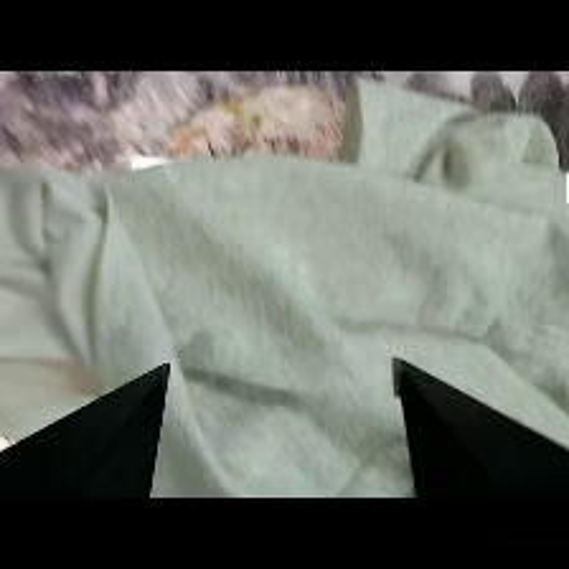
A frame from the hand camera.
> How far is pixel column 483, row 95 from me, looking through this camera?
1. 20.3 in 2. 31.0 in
1. 20.3 in
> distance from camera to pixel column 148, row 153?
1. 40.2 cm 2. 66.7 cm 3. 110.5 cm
1. 40.2 cm
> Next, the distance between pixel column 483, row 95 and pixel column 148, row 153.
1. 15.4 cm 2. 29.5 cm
2. 29.5 cm
